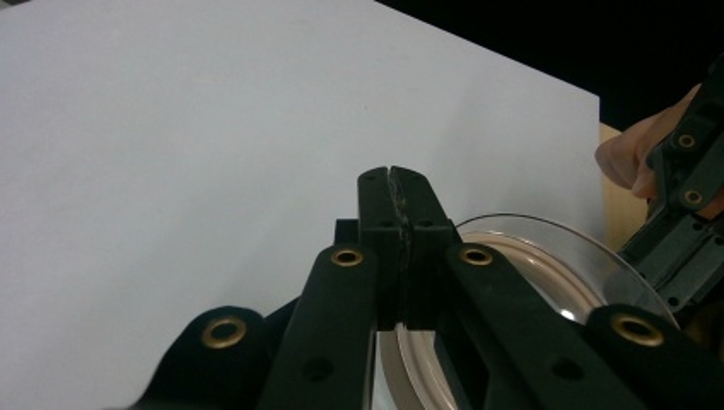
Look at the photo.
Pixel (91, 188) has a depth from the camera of 21 cm.
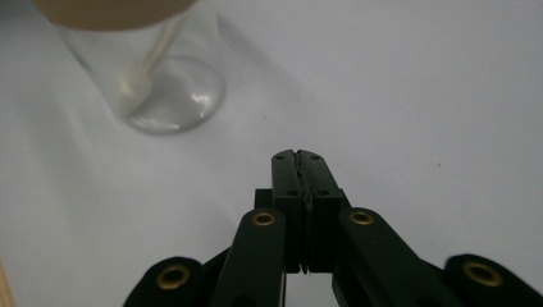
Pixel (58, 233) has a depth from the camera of 15 cm.
